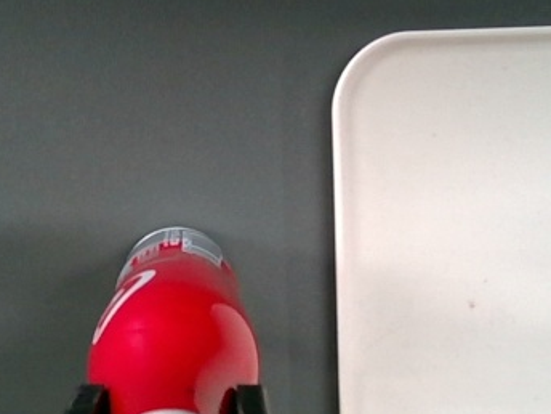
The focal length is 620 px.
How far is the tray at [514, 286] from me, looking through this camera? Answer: Maybe 31.6 centimeters.
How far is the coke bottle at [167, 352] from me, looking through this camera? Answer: Maybe 15.1 centimeters.
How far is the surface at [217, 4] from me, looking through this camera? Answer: Maybe 27.9 centimeters.
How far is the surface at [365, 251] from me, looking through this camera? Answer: Maybe 30.2 centimeters.
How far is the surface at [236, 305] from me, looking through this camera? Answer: Maybe 19.1 centimeters.
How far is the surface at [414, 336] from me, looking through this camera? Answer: Maybe 31.0 centimeters.
